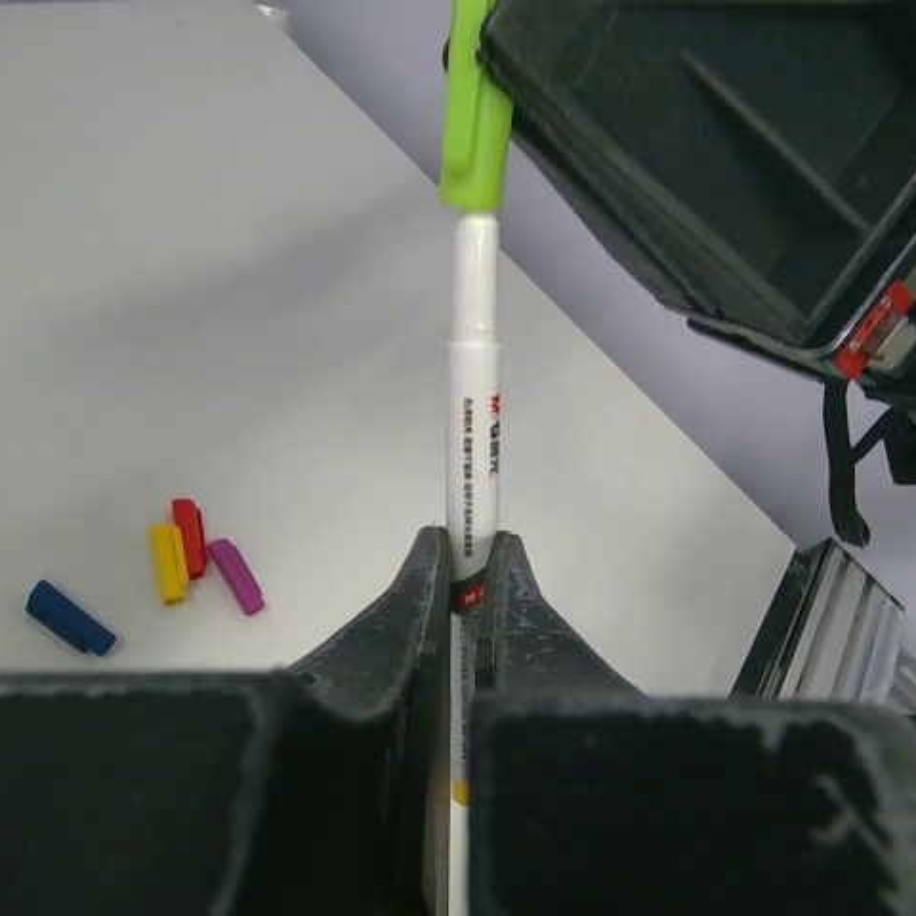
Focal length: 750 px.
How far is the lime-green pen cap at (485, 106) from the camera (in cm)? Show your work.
Actual span ≈ 1.1 cm
Edge pixels: (446, 105), (511, 108)
Span in pixels = √((511 − 446)² + (108 − 105)²) = 65 px
Distance = focal length × actual span ÷ span in pixels = 750 × 1.1 ÷ 65 = 12.7 cm
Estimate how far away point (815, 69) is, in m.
0.133
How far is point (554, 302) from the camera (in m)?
0.693
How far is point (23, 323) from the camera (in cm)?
39.8
